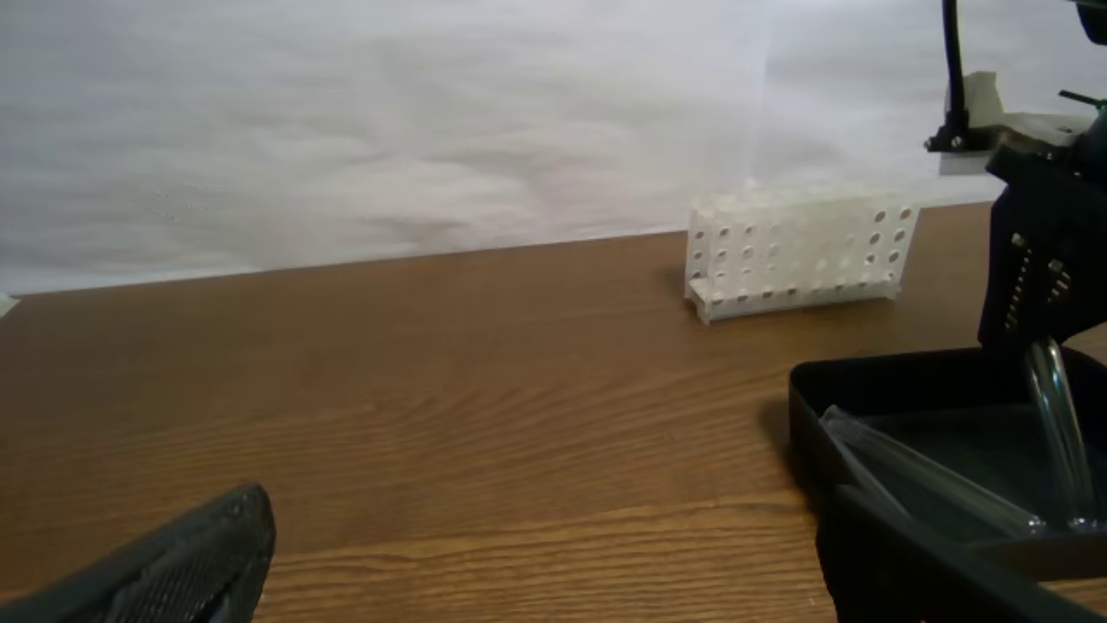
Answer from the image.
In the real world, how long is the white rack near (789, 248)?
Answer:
0.188 metres, roughly.
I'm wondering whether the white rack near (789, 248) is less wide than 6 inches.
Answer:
yes
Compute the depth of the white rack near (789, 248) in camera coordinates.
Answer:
Around 0.453 metres.
